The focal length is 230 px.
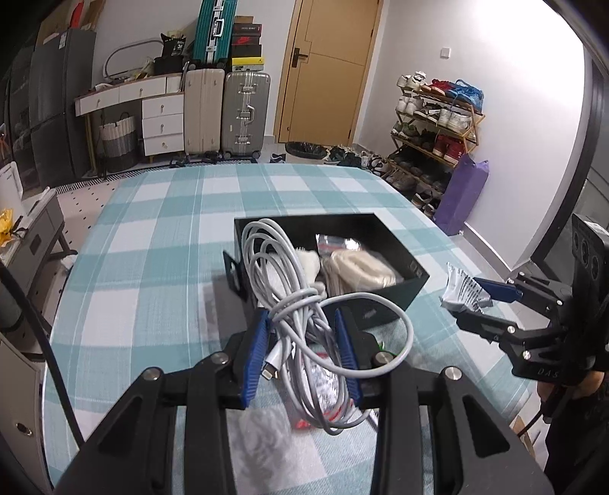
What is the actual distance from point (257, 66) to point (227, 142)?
2.207 feet

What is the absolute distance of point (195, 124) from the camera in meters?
1.442

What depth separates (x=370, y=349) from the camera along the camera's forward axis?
8.3 centimetres

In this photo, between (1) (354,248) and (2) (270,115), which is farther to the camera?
(2) (270,115)

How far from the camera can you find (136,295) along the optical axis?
215mm

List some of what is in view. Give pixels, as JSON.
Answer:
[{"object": "coiled white cable", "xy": [293, 304]}]

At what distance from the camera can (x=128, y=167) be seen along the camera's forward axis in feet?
4.666

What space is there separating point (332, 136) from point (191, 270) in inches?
99.57

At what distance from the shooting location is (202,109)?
4.539 ft

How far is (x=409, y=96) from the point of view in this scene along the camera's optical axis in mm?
1335

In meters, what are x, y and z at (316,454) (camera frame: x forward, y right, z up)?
(0.136, 0.010, -0.161)

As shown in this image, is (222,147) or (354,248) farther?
(222,147)

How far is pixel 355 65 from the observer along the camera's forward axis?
5.948 feet

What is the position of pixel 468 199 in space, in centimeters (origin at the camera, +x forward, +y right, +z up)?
(117.8, 104.0, 33.9)

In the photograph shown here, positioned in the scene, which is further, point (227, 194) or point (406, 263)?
point (227, 194)

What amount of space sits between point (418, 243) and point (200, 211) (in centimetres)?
38.8

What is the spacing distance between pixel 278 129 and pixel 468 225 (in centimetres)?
194.6

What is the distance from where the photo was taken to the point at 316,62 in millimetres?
1721
